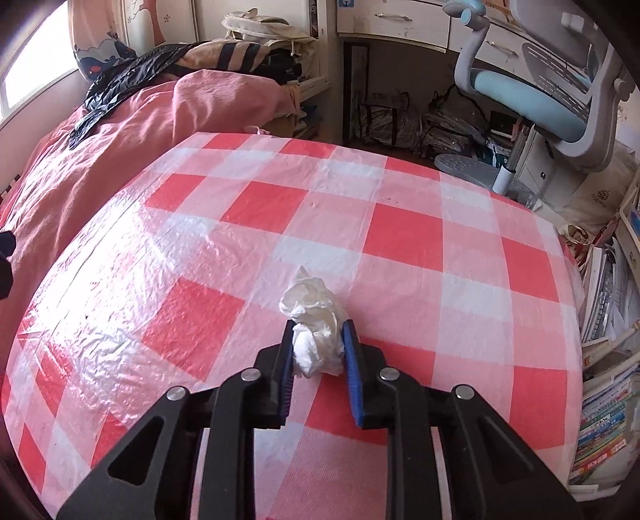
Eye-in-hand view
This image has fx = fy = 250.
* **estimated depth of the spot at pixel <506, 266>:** 15.0 centimetres
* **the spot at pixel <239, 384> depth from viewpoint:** 7.1 centimetres
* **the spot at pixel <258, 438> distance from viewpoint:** 9.6 centimetres
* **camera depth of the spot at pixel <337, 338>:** 10.7 centimetres
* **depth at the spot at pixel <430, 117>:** 96.4 centimetres
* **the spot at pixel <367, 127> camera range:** 106.1 centimetres
